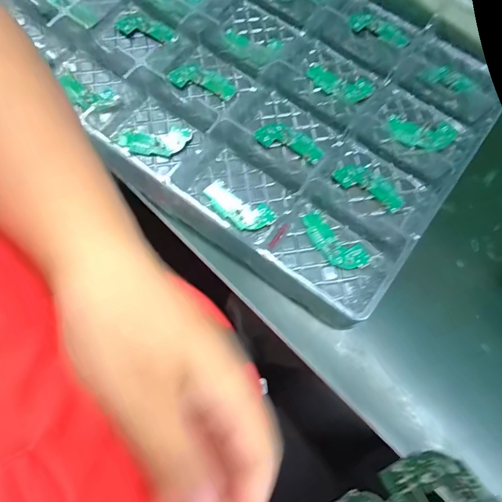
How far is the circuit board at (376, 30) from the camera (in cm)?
36.8
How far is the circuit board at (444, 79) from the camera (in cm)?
35.5
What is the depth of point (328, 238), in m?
0.305
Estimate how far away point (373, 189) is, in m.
0.321
